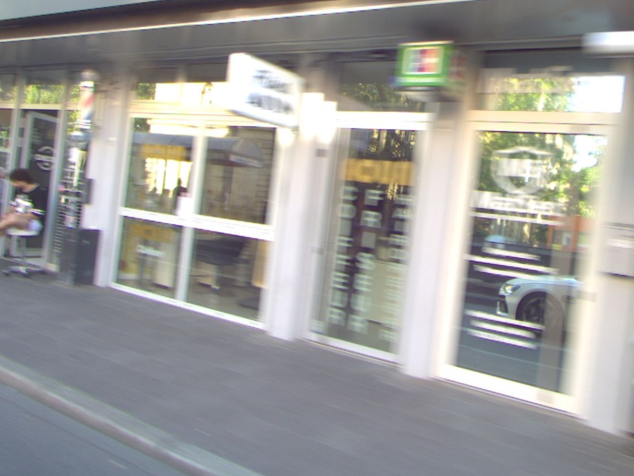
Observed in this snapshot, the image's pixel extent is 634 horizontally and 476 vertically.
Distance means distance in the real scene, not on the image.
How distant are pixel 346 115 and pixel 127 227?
150 inches

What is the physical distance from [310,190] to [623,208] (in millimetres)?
3132

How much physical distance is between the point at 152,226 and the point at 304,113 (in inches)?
136

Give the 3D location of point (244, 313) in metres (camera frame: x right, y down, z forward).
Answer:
(-0.90, 0.91, 7.68)

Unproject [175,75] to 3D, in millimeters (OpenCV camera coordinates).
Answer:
(-1979, -2209, 8618)

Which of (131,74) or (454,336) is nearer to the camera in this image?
(454,336)

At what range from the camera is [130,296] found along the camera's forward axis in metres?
8.05

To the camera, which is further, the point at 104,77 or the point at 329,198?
the point at 104,77

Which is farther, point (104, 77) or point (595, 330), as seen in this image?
point (104, 77)

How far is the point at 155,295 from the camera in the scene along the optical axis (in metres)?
7.78

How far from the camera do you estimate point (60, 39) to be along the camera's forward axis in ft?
24.5

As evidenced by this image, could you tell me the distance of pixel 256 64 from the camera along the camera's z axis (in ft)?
18.7

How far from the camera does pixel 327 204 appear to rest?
6303 millimetres

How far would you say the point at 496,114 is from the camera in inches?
201

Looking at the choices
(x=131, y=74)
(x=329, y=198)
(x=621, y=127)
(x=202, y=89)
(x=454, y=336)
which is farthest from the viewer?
(x=202, y=89)

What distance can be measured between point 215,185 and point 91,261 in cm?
221

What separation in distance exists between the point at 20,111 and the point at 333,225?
241 inches

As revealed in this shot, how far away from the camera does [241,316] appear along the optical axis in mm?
7527

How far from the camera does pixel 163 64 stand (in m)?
7.85

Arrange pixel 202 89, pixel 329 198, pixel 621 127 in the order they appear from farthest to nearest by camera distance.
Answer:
1. pixel 202 89
2. pixel 329 198
3. pixel 621 127

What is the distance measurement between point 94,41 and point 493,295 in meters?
9.09

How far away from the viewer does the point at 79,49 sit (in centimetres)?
779

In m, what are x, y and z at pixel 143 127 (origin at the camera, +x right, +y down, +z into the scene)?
(-2.37, -1.47, 8.48)
